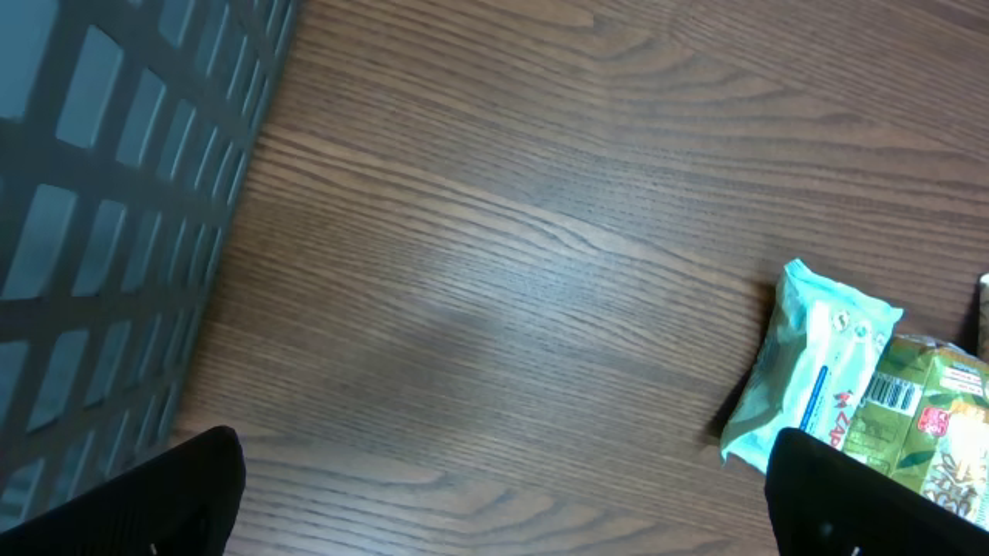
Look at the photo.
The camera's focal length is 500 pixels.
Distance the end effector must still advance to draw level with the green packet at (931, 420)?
0.153 m in the pointing direction.
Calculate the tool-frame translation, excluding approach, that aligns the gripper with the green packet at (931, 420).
It's 0.252 m to the right and 0.128 m down.
